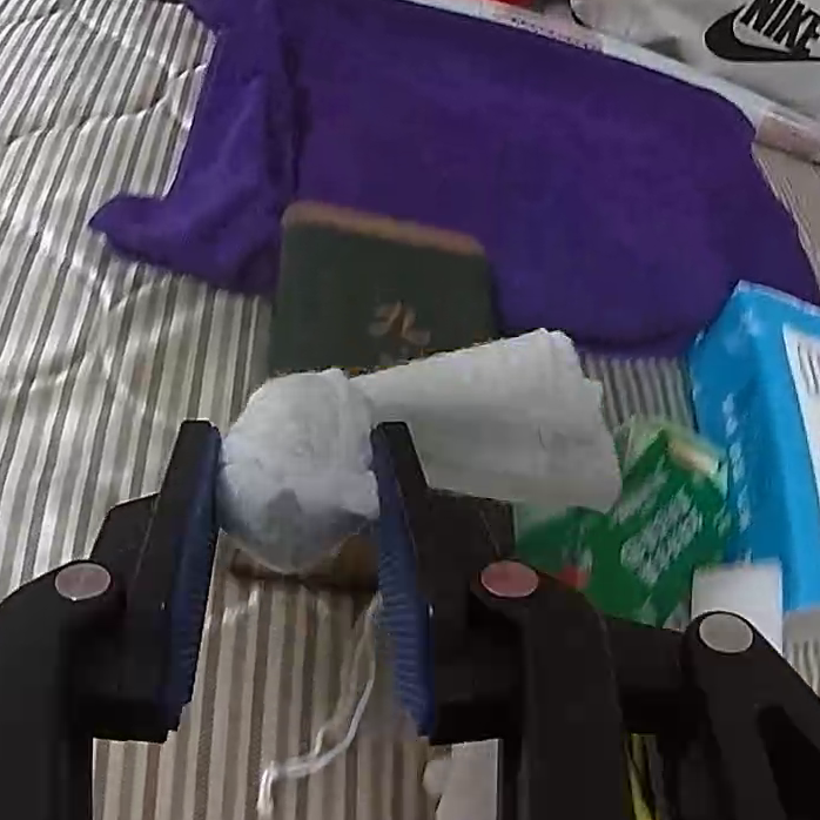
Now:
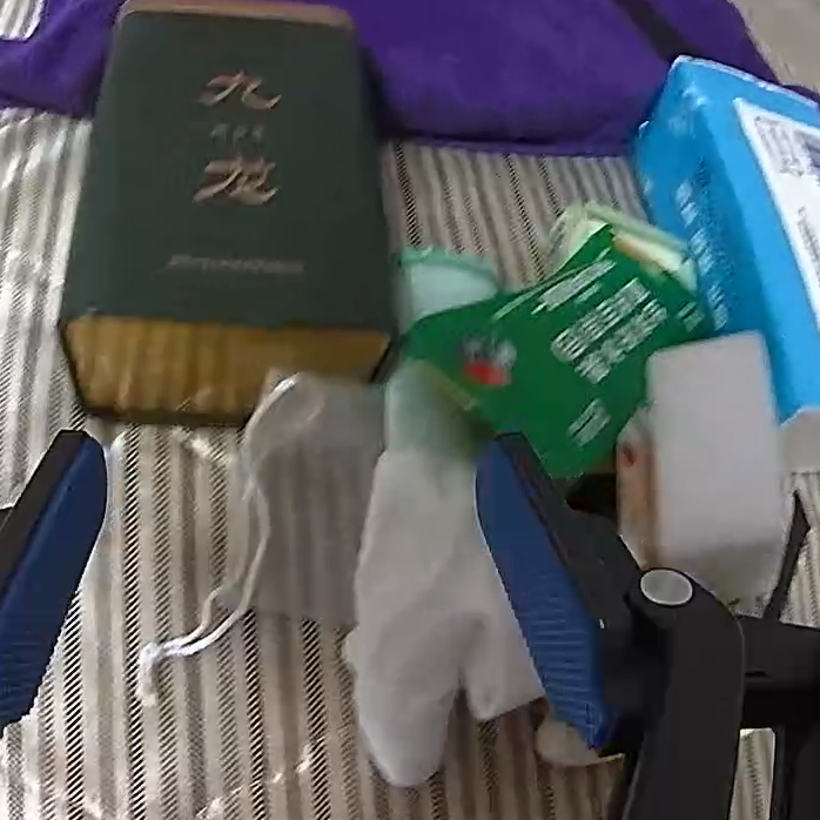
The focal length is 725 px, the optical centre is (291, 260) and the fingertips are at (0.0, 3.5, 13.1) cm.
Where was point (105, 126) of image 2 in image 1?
[271, 325]
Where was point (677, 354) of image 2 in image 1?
[714, 569]
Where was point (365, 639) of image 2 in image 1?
[457, 773]
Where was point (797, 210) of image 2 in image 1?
out of view
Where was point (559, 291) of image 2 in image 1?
[627, 506]
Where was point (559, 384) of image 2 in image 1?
[624, 588]
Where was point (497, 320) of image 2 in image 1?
[582, 531]
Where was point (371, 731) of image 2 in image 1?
out of view
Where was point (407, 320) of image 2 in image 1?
[516, 531]
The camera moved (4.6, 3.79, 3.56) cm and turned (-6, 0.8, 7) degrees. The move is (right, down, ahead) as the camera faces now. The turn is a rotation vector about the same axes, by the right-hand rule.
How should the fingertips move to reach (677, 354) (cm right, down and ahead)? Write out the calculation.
Same point in image 1: (714, 569)
Lens distortion: too large to triangulate
Depth ≈ 14.7 cm
Right of the camera ≈ 8.8 cm
Down from the camera ≈ 2.1 cm
Offset = (right, down, depth) − fingertips = (8.8, 2.1, 14.7) − (0.0, 3.5, 13.1) = (8.8, -1.4, 1.6) cm
If I closed now, would that point be between the fingertips? no
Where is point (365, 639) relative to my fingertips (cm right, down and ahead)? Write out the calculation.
Same point in image 1: (457, 773)
Lens distortion: too large to triangulate
Depth ≈ 15.0 cm
Right of the camera ≈ 1.7 cm
Down from the camera ≈ 8.7 cm
Offset = (right, down, depth) − fingertips = (1.7, 8.7, 15.0) − (0.0, 3.5, 13.1) = (1.7, 5.2, 1.9) cm
If I closed now, would that point be between the fingertips? no
